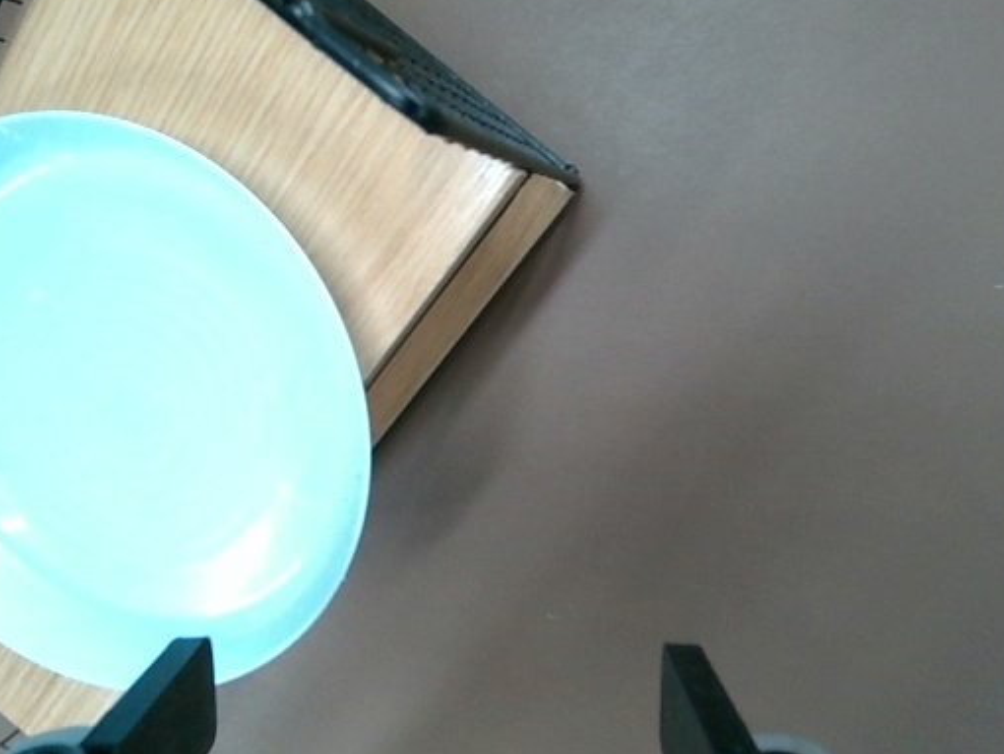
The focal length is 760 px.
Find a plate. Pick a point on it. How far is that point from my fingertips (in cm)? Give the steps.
Where the fingertips would meet: at (445, 660), depth ≈ 16.4 cm
Plate: at (117, 439), depth ≈ 25.3 cm
Forward = object depth − fingertip depth = 25.3 − 16.4 = 8.9 cm
Right of the fingertips ≈ -11.6 cm
Down from the fingertips ≈ -4.1 cm
Total distance = √(forward² + right² + down²) = √(8.9² + (-11.6)² + (-4.1)²) = 15.2 cm
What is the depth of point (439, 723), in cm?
44.8
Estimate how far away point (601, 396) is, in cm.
38.4
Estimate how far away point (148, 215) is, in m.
0.230
